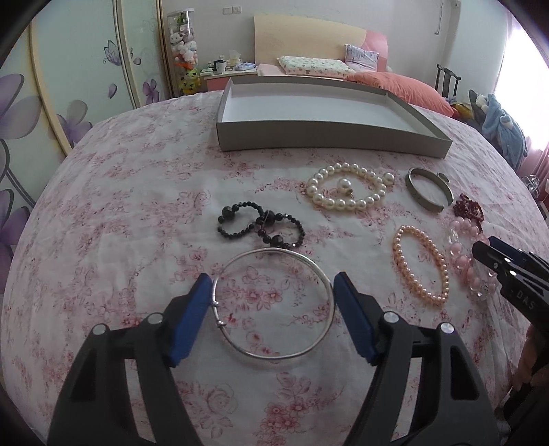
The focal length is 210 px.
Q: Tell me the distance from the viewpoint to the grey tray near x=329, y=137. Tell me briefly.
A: The camera is separated from the grey tray near x=329, y=137 by 20.7 cm.
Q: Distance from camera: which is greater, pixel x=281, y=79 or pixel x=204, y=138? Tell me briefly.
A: Of pixel x=281, y=79 and pixel x=204, y=138, the one with the larger depth is pixel x=281, y=79.
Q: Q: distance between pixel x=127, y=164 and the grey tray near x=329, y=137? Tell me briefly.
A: Taking depth into account, pixel x=127, y=164 and the grey tray near x=329, y=137 are 23.9 cm apart.
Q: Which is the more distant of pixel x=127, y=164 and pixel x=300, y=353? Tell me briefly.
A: For pixel x=127, y=164 versus pixel x=300, y=353, the deeper object is pixel x=127, y=164.
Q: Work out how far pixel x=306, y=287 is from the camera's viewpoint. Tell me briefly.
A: The range from the camera to pixel x=306, y=287 is 12.7 cm.
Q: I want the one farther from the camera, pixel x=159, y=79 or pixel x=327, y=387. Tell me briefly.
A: Comparing pixel x=159, y=79 with pixel x=327, y=387, the object at greater depth is pixel x=159, y=79.
